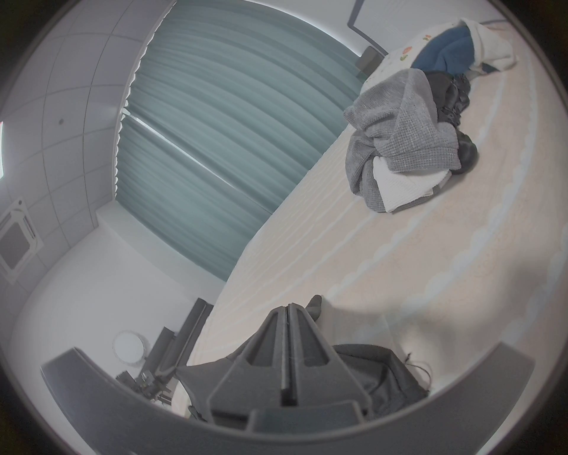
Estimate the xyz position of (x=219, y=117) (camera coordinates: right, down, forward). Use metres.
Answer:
(-0.580, -0.999, 1.146)

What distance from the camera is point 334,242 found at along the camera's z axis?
283 mm

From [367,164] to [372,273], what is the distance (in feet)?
0.588

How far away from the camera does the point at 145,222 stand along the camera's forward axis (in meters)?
1.957

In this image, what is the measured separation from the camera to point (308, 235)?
0.404 meters

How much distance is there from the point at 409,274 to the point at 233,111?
1.555 meters

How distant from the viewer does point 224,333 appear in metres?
0.483

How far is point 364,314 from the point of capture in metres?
0.144

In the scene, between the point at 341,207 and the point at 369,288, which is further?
the point at 341,207

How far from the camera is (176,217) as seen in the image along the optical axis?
182.4cm

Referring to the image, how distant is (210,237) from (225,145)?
1181 mm

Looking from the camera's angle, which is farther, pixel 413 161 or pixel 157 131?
pixel 157 131

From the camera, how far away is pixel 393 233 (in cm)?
17.3

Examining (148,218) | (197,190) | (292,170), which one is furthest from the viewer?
(148,218)

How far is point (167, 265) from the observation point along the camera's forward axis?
200.6 cm

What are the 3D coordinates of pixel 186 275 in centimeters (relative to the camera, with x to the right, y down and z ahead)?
(-153.4, 75.3, 211.9)

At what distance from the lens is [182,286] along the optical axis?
6.555ft

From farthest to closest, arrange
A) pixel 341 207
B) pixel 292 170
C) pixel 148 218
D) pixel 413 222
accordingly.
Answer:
1. pixel 148 218
2. pixel 292 170
3. pixel 341 207
4. pixel 413 222

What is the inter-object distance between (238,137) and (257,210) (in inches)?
29.32

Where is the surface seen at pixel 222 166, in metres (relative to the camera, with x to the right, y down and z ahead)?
(-0.615, -0.612, 1.403)

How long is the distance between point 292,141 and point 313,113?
0.979 feet

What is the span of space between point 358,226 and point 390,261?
100mm

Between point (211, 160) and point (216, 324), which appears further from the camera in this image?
point (211, 160)
